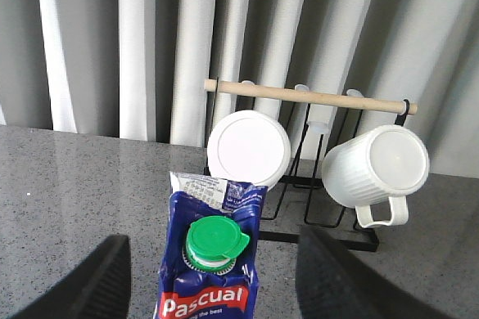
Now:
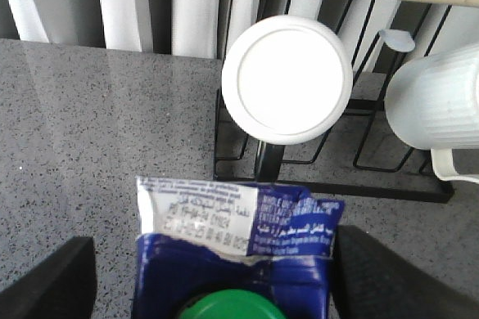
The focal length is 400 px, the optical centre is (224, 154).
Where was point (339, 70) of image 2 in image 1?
[281, 144]
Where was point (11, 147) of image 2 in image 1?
[48, 203]
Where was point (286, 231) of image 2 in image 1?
[240, 201]
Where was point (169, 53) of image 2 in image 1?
[167, 142]
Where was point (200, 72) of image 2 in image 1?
[191, 156]
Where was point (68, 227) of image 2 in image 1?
hidden
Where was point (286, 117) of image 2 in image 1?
[249, 173]
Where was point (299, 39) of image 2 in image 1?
[257, 125]
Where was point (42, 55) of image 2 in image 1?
[72, 141]
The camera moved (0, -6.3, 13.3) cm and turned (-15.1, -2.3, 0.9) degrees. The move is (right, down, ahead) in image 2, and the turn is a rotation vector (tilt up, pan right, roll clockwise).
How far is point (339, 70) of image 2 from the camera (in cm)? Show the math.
Same point in image 1: (281, 144)
Lens distortion: small
Without the rotation = (281, 144) rotated by (15.1, 2.3, -0.9) degrees = (299, 34)
Shift in x = 299 - 339 = -40 px
Pixels from centre = 299 - 224 = 75 px
Depth = (focal length · move right - pixels from centre · move ahead) / shift = (400 · 0 - 75 · 13.3) / (-40) = (0 - 997.5) / (-40) = -997.5 / (-40) = 24.9 cm
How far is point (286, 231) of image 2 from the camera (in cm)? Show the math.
Same point in image 1: (240, 201)
Lens distortion: small
Without the rotation = (240, 201) rotated by (15.1, 2.3, -0.9) degrees = (256, 95)
Shift in y = 95 - 231 = -136 px
Pixels from centre = 95 - 154 = -59 px
Depth = (focal length · move down - pixels from centre · move ahead) / shift = (400 · (-6.3) - (-59) · 13.3) / (-136) = (-2520 - (-784.7)) / (-136) = -1735.3 / (-136) = 12.8 cm
